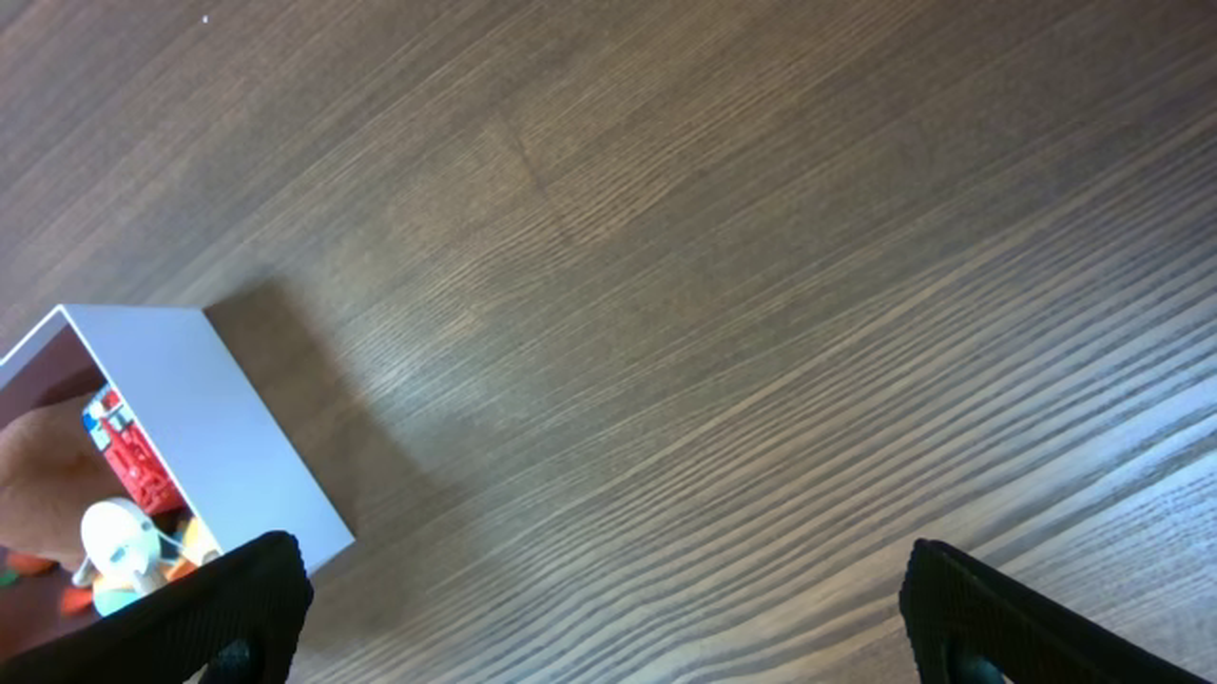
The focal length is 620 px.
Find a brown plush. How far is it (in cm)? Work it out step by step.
Location: (57, 475)
Edges: (61, 403), (61, 563)
Size in pixels = 563 - 403 = 160 px
Real size ~ 9.5 cm
Depth = focal length * real size / size in pixels = 620 * 9.5 / 160 = 36.8 cm
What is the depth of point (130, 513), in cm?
34.3
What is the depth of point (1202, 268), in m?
0.299
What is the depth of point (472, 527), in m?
0.379
